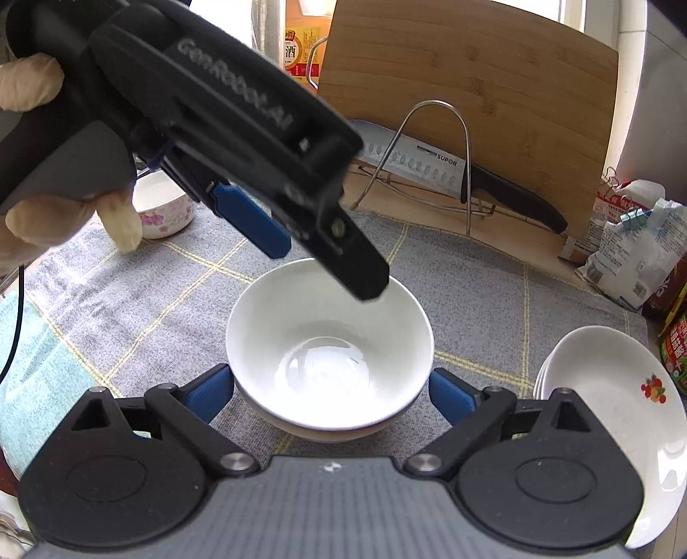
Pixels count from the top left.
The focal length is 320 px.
How much distance separates the camera from the point at (418, 28)? (Unit: meters) Use a full sentence.
The camera is separated from the point at (418, 28) by 0.26 m.

How do the point at (377, 70) and the point at (511, 72) compare, which is closer to the camera? Use a full sentence.
Of the two, the point at (377, 70) and the point at (511, 72), the one nearest the camera is the point at (511, 72).

Which of the point at (474, 417) and the point at (196, 248) is at the greater distance from the camera? Use a full sentence.
Out of the point at (474, 417) and the point at (196, 248), the one further from the camera is the point at (196, 248).

Check whether the distance from the camera to the point at (356, 81) exceeds 0.6 m.
No

